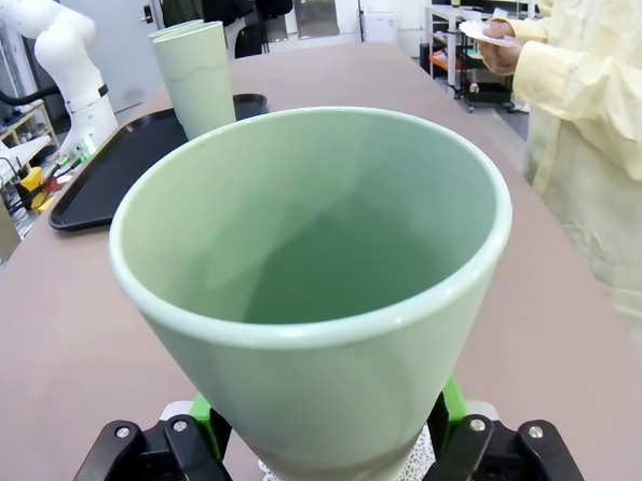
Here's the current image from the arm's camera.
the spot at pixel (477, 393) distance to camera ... 19.9 cm
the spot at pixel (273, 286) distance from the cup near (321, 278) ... 1.7 cm
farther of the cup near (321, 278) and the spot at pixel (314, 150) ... The cup near (321, 278)
